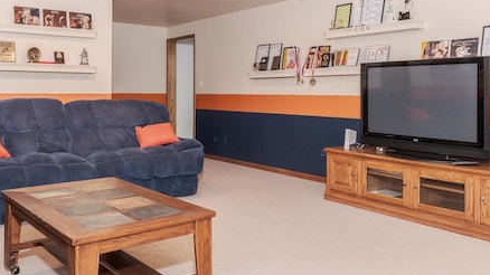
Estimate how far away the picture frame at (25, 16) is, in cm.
513.9
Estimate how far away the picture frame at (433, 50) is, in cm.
428.9
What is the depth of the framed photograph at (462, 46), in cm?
407.0
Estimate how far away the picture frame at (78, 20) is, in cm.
551.2
